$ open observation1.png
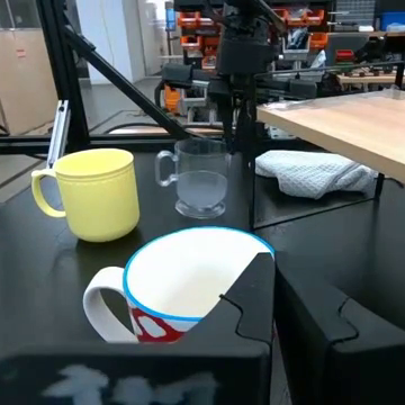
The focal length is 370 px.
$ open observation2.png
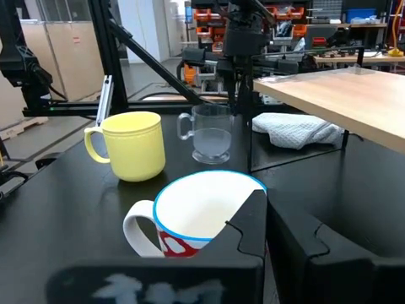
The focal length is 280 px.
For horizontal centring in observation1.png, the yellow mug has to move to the right.
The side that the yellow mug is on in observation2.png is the left.
